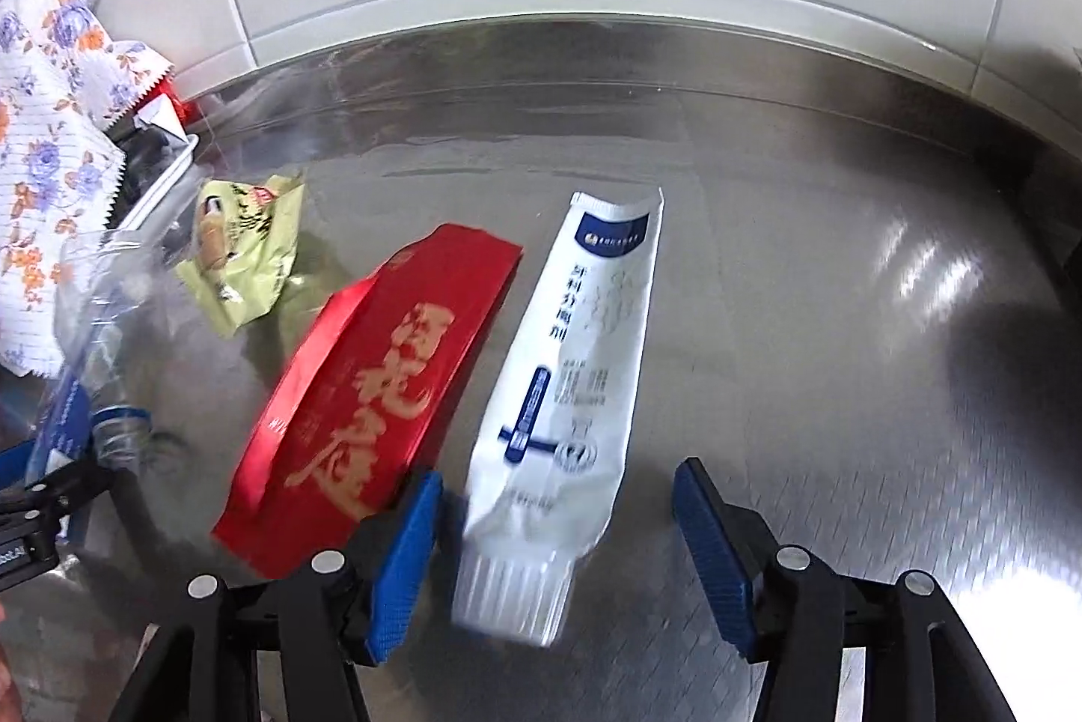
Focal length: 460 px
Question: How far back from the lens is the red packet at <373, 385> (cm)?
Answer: It's roughly 13.1cm from the lens.

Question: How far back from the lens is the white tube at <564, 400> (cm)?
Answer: It's roughly 13.3cm from the lens.

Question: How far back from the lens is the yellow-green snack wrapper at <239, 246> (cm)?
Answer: It's roughly 14.7cm from the lens.

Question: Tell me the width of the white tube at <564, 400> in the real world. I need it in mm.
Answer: roughly 41mm

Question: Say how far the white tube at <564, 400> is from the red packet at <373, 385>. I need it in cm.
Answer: Around 5.8cm.

